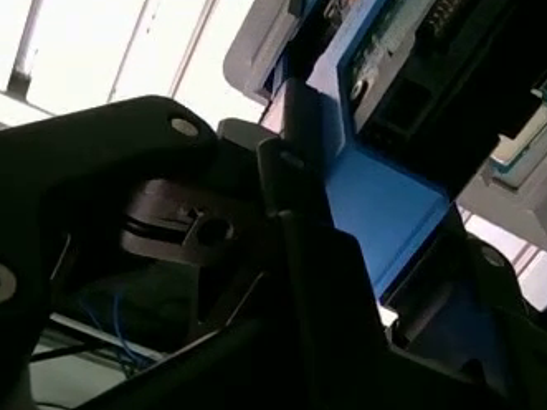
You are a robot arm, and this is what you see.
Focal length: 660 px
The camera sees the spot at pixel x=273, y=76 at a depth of 24 centimetres.
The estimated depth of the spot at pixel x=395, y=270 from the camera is 12 centimetres.
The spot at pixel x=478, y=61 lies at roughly 10 centimetres from the camera.
